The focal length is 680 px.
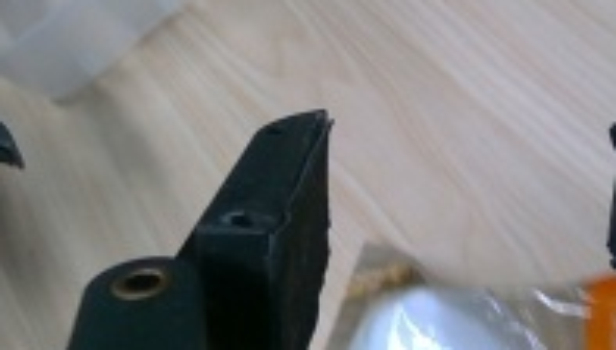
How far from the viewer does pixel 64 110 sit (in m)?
0.37

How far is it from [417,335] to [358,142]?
11.2 centimetres

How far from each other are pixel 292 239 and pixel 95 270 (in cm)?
25.7

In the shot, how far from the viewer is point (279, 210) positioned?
7.6 cm

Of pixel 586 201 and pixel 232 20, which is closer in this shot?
pixel 586 201

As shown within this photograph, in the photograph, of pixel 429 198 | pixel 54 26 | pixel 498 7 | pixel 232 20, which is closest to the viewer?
pixel 429 198

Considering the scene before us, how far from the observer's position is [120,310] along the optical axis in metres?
0.07

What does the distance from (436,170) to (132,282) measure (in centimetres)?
21.0

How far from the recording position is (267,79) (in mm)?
329

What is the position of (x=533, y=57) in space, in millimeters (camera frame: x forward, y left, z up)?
(276, -96, 49)

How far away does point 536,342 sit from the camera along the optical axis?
0.18 m

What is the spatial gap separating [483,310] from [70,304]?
19.3 centimetres

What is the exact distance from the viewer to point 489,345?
0.599ft

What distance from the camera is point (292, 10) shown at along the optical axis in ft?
1.13

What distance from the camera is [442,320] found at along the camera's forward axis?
0.641 feet

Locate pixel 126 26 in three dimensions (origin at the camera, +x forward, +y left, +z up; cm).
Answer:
(35.6, 9.0, 7.6)

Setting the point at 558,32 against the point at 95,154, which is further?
the point at 95,154

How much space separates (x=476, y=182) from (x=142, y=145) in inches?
6.52

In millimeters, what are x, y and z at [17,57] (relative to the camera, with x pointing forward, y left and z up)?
(331, 132, 55)

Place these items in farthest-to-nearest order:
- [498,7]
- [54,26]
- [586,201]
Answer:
[54,26] → [498,7] → [586,201]

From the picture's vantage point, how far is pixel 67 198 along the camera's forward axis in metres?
0.34

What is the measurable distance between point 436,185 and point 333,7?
0.381 ft

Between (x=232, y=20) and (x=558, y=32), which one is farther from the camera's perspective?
(x=232, y=20)
